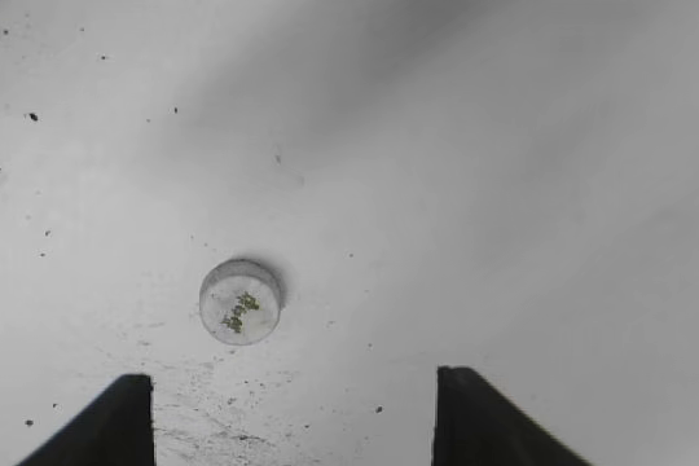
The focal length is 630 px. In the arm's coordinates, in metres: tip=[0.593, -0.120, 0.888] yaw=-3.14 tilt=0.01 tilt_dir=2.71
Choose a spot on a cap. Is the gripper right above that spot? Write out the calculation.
Cap: at (240, 302)
Where the gripper would land: (288, 226)
Offset right in the picture ≈ -0.017 m
Offset up in the picture ≈ -0.024 m
Picture right, in the arm's axes = (cos(yaw), sin(yaw)) = (cos(-3.14), sin(-3.14)) = (-1.000, -0.002)
Picture up, in the arm's axes = (-sin(yaw), cos(yaw)) = (0.002, -1.000)
Move = offset right × picture right + offset up × picture up = -0.017 × (-1.000, -0.002) + (-0.024) × (0.002, -1.000) = (0.017, 0.024) m
Target = tip + move = (0.593, -0.120) + (0.017, 0.024) = (0.610, -0.096) m
Distance to move = √(0.017² + 0.024²) = 0.029 m
Lined up (within 0.02 m)? 0.029 ≥ 0.02, so no
